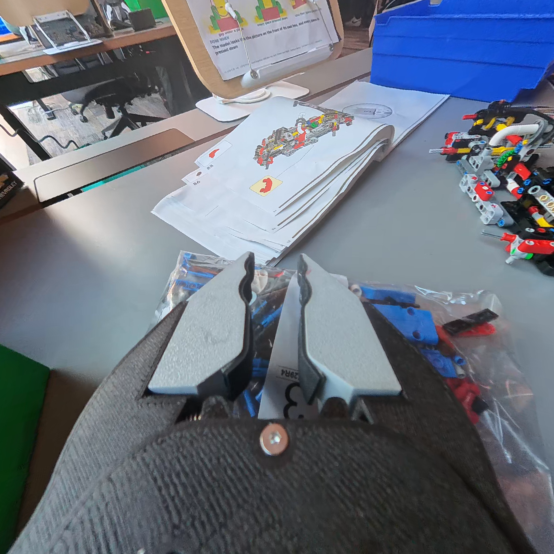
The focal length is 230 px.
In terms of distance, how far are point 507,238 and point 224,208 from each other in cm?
28.1

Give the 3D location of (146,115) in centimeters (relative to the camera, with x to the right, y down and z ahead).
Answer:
(-116.8, -144.5, 208.4)

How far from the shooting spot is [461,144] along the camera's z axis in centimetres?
28.5

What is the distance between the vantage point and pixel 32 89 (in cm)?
109.9

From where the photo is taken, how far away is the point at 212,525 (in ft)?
0.128

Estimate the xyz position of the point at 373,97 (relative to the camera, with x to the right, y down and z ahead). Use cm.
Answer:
(19.0, -35.2, 45.6)

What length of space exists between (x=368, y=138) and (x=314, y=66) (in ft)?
0.887

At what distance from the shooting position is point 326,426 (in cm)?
5.2

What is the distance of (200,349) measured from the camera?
74 mm

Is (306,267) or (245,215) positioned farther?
(245,215)

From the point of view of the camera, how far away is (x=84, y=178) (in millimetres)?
373

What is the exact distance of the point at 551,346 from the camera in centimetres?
16.2

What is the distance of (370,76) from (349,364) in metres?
0.660

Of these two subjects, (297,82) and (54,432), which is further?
(297,82)

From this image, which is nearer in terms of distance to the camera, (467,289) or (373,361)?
(373,361)

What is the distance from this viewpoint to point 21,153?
2.178 m

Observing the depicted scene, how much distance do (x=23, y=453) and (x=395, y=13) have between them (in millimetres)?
804

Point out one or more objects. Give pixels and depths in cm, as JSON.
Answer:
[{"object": "open instruction booklet", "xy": [269, 168], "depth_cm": 31.1}, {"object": "printed sheet", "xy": [254, 39], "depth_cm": 37.1}]
